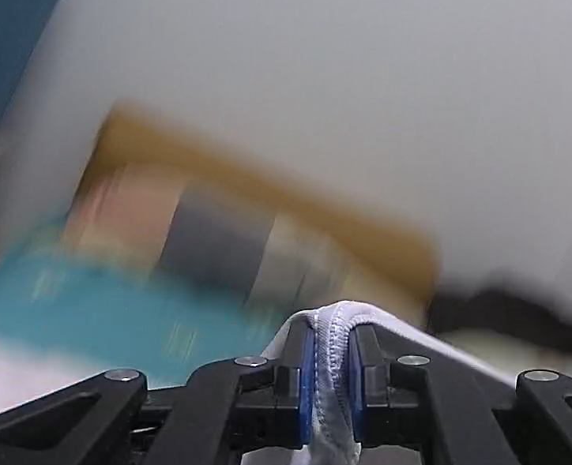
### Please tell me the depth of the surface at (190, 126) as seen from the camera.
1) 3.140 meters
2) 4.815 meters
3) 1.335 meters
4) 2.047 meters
3) 1.335 meters

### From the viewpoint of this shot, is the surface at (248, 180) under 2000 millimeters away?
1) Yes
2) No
1) Yes

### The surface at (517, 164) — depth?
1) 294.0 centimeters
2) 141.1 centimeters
2) 141.1 centimeters

